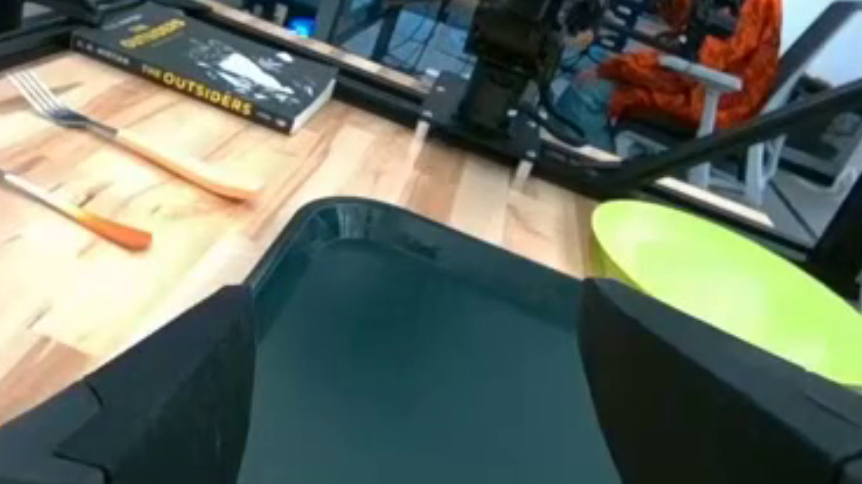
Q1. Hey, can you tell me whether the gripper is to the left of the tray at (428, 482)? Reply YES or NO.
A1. YES.

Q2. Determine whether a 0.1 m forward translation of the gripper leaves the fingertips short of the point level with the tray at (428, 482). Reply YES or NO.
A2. YES.

